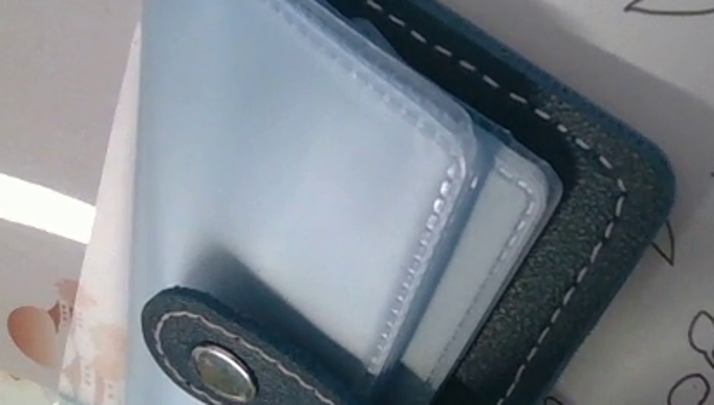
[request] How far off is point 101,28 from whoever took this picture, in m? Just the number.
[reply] 0.10
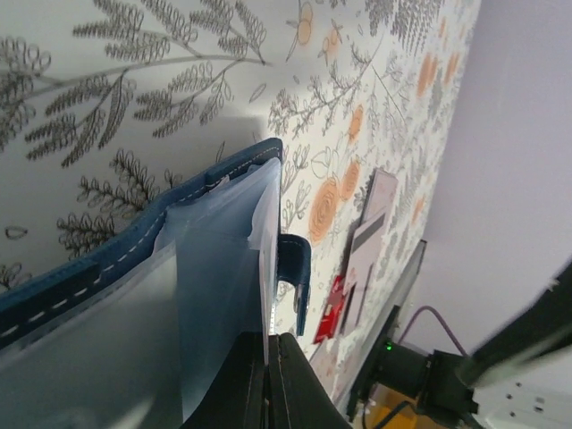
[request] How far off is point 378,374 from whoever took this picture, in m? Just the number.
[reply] 0.56
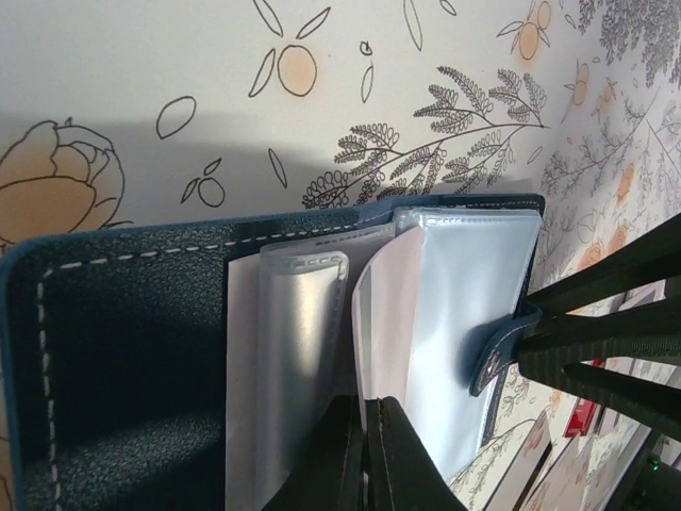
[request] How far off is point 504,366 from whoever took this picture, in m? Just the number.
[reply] 0.16
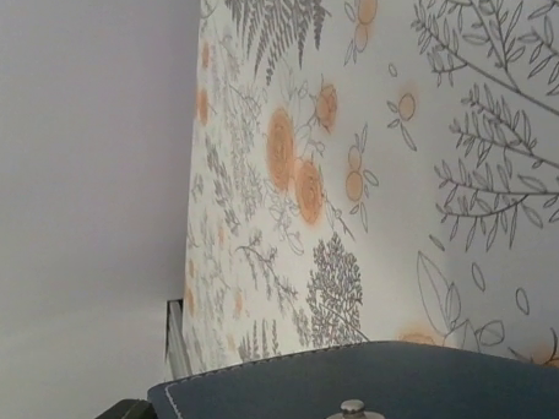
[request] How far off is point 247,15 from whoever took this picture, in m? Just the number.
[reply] 0.30
